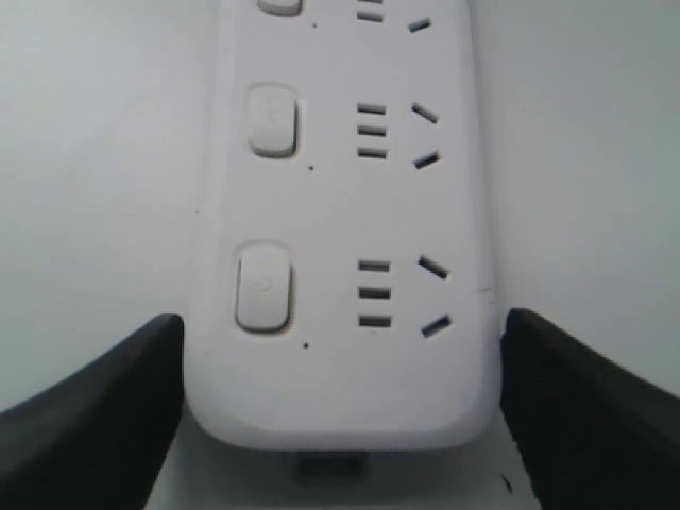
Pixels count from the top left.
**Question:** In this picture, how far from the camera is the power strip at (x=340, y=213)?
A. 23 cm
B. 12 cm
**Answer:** B

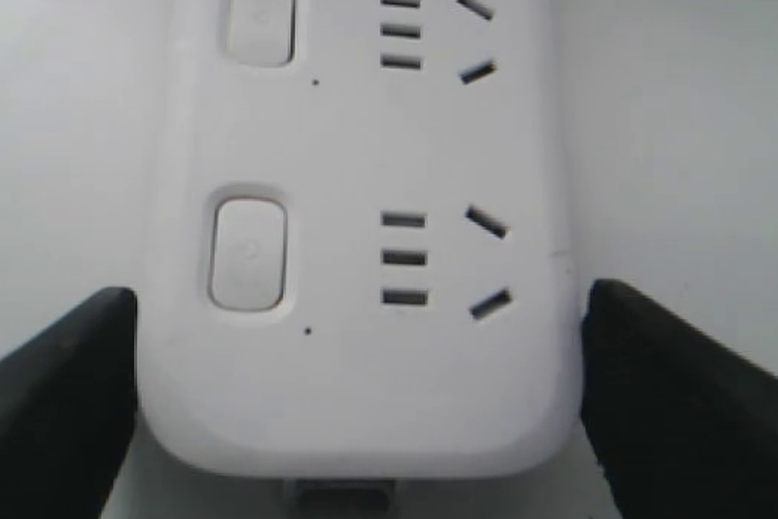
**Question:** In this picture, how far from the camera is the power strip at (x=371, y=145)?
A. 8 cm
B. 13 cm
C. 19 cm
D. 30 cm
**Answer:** B

